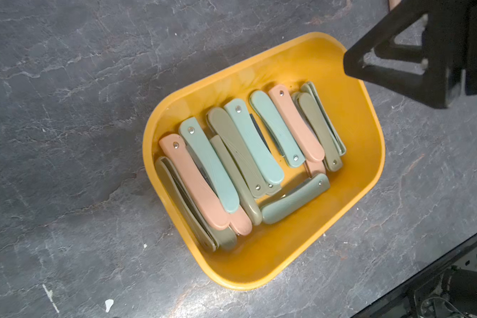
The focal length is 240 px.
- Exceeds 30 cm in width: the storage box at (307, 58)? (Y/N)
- N.
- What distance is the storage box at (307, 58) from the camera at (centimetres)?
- Approx. 27.3 cm.
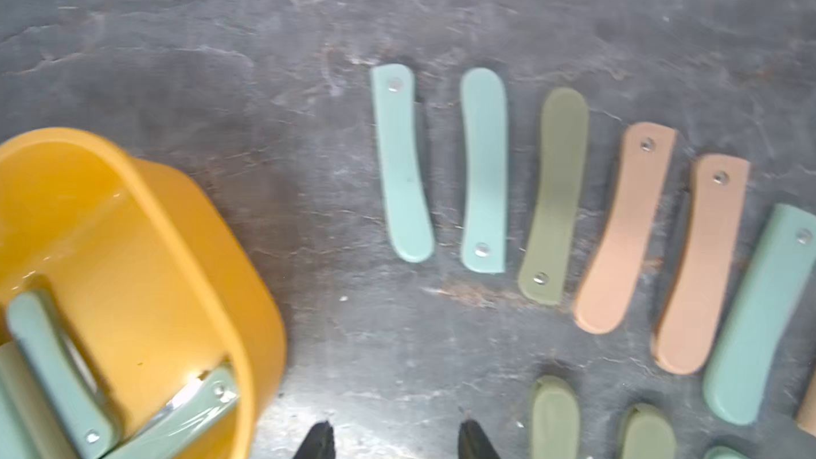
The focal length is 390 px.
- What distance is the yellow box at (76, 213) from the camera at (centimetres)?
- Approx. 22.1 cm.
